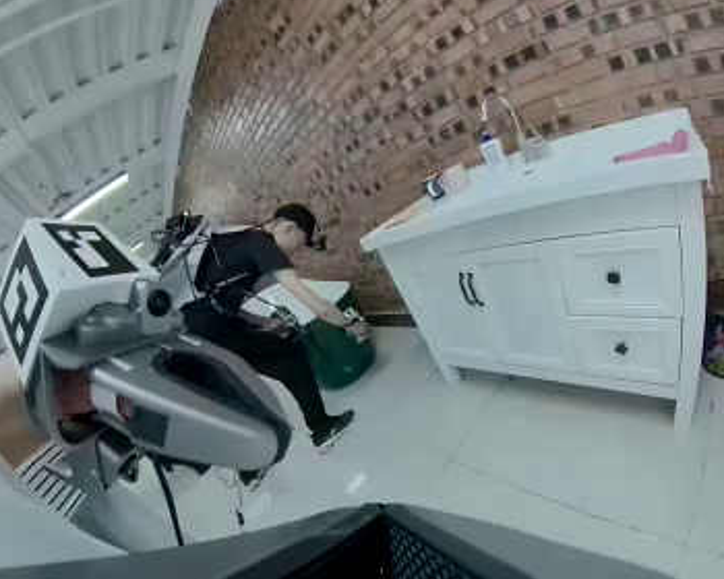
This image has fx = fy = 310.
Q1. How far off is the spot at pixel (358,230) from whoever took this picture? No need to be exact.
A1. 207 centimetres

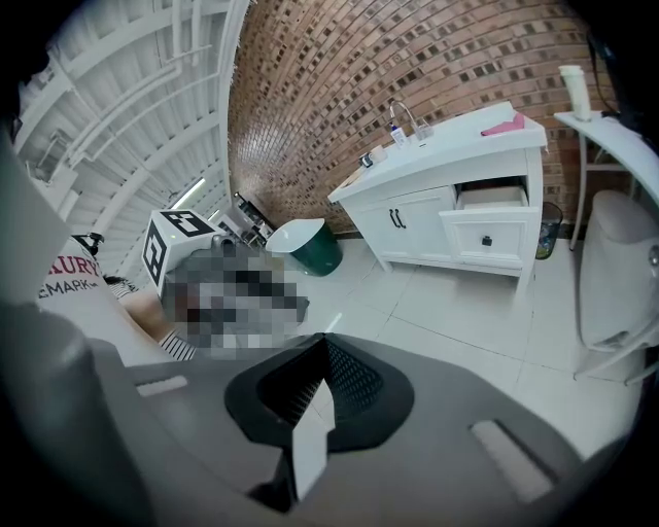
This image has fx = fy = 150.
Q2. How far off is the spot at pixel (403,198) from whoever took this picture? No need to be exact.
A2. 70 centimetres

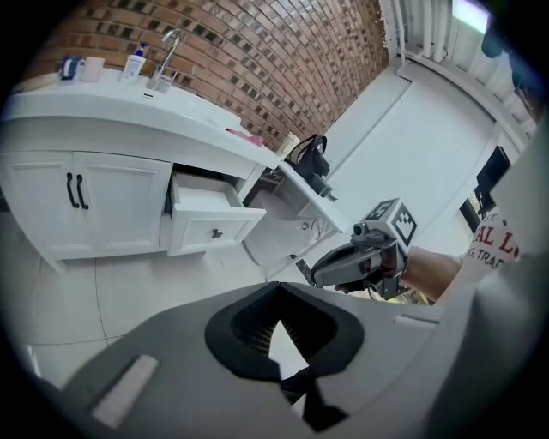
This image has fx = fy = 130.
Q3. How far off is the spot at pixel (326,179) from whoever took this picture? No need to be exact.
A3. 133 centimetres

